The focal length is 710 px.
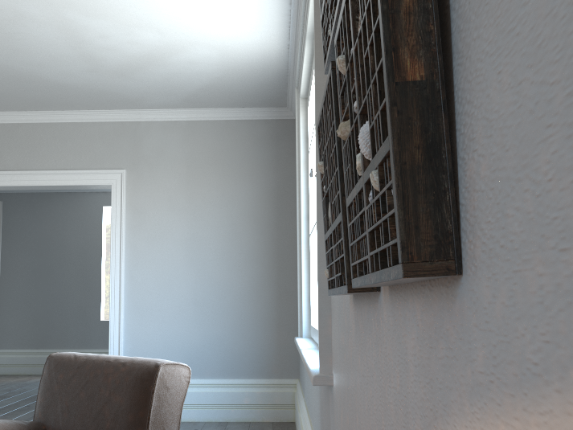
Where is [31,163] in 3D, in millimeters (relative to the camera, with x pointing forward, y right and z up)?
(6348, -2306, 466)

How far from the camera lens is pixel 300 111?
4982 millimetres

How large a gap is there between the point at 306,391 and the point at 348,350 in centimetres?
287

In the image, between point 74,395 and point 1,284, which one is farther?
point 1,284

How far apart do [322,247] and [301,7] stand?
1784 millimetres

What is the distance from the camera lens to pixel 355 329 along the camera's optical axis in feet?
5.38

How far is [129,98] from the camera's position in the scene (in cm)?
599

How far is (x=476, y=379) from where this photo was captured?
0.64 meters

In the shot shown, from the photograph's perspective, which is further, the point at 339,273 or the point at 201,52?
the point at 201,52

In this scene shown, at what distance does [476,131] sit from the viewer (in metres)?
0.64

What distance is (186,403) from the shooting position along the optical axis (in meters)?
6.07

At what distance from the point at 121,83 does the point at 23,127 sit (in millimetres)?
1369

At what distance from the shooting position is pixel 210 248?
627cm

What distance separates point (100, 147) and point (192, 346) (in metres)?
1.97

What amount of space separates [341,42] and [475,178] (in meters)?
0.51

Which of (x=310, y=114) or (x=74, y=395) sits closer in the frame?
(x=74, y=395)

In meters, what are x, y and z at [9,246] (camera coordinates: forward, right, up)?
(10.27, -4.07, -0.46)

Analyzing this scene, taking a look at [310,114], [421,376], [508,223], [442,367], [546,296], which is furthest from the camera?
[310,114]

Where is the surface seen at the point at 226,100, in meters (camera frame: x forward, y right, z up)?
(6.10, -0.52, 0.98)

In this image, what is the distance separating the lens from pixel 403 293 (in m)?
1.01

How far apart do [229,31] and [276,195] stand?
2.05m

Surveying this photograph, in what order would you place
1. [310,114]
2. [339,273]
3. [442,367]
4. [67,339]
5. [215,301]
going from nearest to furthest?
[442,367]
[339,273]
[310,114]
[215,301]
[67,339]

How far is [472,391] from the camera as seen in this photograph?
66 cm
